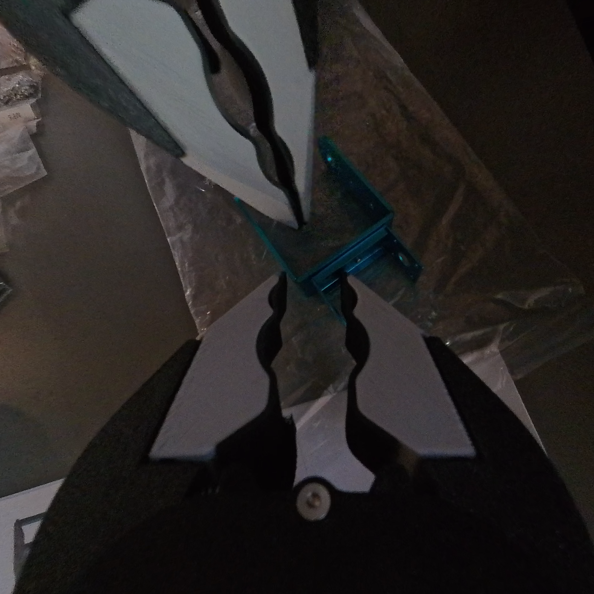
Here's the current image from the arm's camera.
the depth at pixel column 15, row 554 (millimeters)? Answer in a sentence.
Pixel column 15, row 554 has a depth from the camera of 157 mm.
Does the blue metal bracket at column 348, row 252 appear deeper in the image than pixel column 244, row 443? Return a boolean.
true
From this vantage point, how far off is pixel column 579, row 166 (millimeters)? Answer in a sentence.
The z-distance from the camera to pixel column 579, row 166 is 146 mm.
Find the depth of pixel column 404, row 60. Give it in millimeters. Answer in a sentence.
Pixel column 404, row 60 appears at a camera distance of 186 mm.
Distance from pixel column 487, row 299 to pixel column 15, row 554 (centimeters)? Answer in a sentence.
The direct distance between pixel column 15, row 554 and pixel column 487, row 299 works out to 26.3 cm.
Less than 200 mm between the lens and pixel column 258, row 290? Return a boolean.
true
